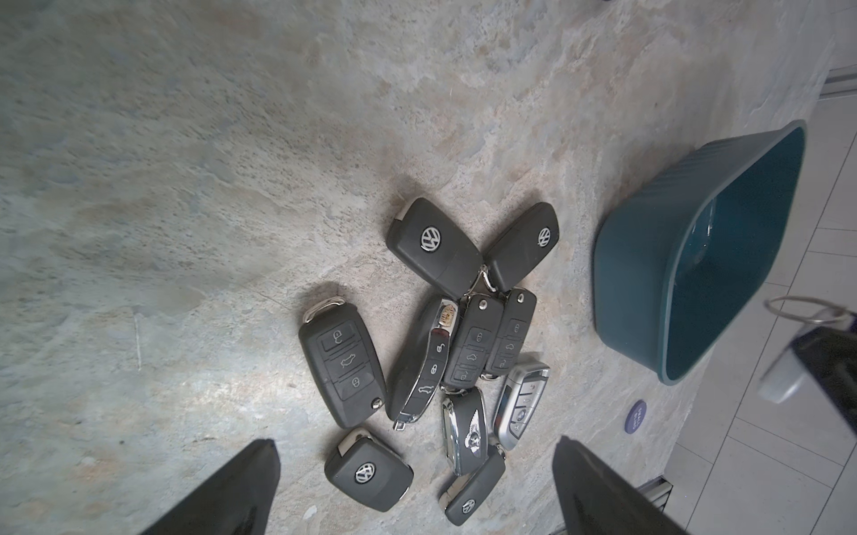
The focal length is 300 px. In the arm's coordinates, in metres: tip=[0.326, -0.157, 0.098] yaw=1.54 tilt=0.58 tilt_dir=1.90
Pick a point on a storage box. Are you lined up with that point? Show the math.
Storage box: pixel (650, 278)
Spot straight below the gripper: (344, 352)
Error right in the picture ≈ 0.221 m
Error up in the picture ≈ 0.015 m
Picture right, in the arm's axes = (cos(yaw), sin(yaw)) = (cos(1.54), sin(1.54)) = (0.031, 1.000)
Picture up, in the arm's axes = (-sin(yaw), cos(yaw)) = (-1.000, 0.031)
Move = error right × picture right + error up × picture up = 0.221 × (0.031, 1.000) + 0.015 × (-1.000, 0.031) = (-0.008, 0.221) m
New position = tip + move = (0.326, -0.157) + (-0.008, 0.221) = (0.318, 0.064) m
Distance to move = √((-0.008)² + 0.221²) = 0.221 m
Lined up (within 0.02 m)? 0.221 ≥ 0.02, so no
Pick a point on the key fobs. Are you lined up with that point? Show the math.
Key fobs: pixel (472, 343)
Spot straight below the gripper: (344, 352)
Error right in the picture ≈ 0.084 m
Error up in the picture ≈ -0.016 m (measured in the arm's xy plane; from this camera angle, the point appears above the landing spot)
Picture right, in the arm's axes = (cos(yaw), sin(yaw)) = (cos(1.54), sin(1.54)) = (0.031, 1.000)
Picture up, in the arm's axes = (-sin(yaw), cos(yaw)) = (-1.000, 0.031)
Move = error right × picture right + error up × picture up = 0.084 × (0.031, 1.000) + (-0.016) × (-1.000, 0.031) = (0.019, 0.084) m
New position = tip + move = (0.326, -0.157) + (0.019, 0.084) = (0.345, -0.073) m
Distance to move = √(0.019² + 0.084²) = 0.086 m
Lined up (within 0.02 m)? 0.086 ≥ 0.02, so no
